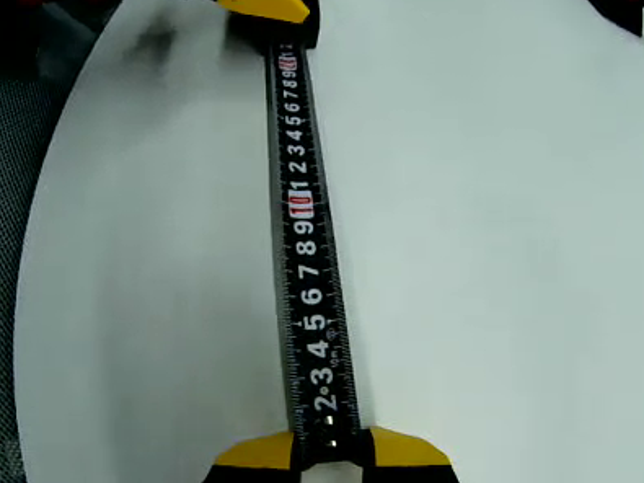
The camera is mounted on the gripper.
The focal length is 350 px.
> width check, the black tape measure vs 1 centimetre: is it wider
Yep
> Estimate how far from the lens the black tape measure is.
About 12 centimetres
